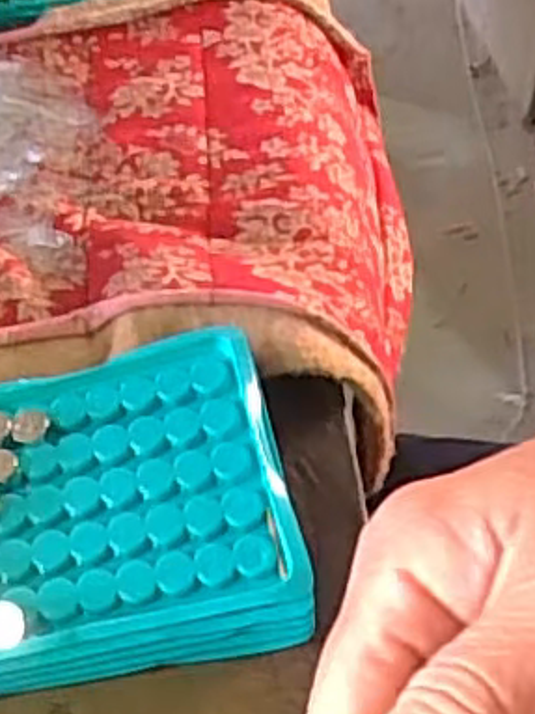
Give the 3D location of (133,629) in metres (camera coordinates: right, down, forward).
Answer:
(-0.038, 0.078, 0.303)

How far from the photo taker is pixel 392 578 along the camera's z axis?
230 millimetres

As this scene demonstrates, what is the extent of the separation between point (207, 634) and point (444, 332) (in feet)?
3.24

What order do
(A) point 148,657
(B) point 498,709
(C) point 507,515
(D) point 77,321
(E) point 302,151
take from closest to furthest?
(B) point 498,709 < (C) point 507,515 < (A) point 148,657 < (D) point 77,321 < (E) point 302,151

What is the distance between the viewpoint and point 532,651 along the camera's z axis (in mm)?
204

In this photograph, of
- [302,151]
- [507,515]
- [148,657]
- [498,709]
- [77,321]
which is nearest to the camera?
[498,709]

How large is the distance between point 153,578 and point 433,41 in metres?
1.35

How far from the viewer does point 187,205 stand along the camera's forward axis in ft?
1.36

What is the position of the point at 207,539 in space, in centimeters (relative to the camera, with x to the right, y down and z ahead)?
(-1.8, 5.3, 31.1)

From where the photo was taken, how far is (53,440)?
332 mm

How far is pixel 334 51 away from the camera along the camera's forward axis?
492mm

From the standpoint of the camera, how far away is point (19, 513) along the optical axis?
0.32 metres

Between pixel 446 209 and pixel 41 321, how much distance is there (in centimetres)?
106.3

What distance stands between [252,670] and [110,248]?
162 millimetres

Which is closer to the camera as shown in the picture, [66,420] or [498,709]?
[498,709]

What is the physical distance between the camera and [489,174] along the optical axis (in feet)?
4.59

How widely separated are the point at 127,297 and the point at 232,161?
0.302 feet

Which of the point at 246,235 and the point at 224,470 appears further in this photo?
the point at 246,235

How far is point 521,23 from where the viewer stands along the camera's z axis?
135.9 cm

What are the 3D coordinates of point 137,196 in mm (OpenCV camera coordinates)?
(-52, -63, 421)

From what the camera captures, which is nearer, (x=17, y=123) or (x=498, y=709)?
(x=498, y=709)

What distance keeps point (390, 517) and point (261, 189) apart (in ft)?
0.68

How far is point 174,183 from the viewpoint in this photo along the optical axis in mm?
423
